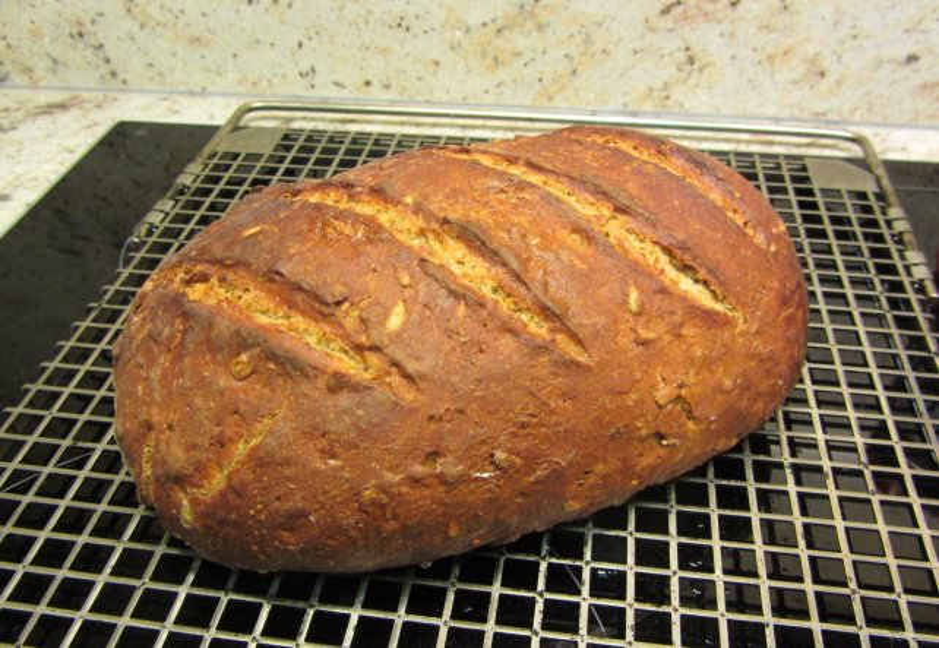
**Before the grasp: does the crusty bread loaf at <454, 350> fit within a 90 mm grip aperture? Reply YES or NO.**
NO.

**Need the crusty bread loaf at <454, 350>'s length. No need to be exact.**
around 280 mm

